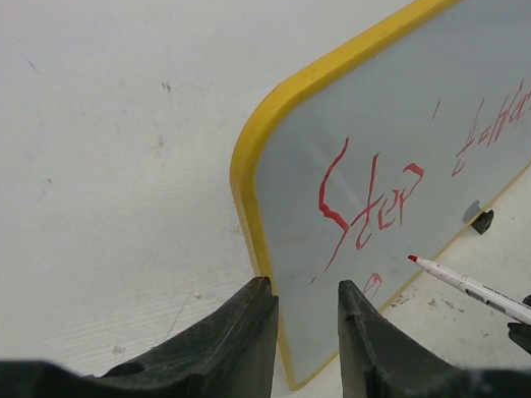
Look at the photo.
Q: If you guide a person facing the camera toward the marker located at (517, 310) by clock directions, with 12 straight ahead, is it closer to 3 o'clock or 9 o'clock?
A: 9 o'clock.
Q: Would pulling the marker located at (517, 310) to the left bring it closer to the centre of the photo?
A: Yes.
